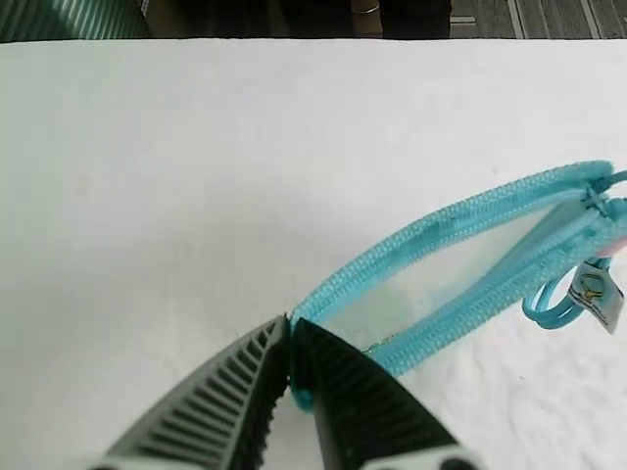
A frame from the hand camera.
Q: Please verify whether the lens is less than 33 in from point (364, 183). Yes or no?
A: yes
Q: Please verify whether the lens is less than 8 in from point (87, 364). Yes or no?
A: no
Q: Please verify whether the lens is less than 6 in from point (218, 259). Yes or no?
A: no
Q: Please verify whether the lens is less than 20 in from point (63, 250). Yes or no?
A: yes
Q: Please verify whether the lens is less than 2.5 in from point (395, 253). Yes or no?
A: no
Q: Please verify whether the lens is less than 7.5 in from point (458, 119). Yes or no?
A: no
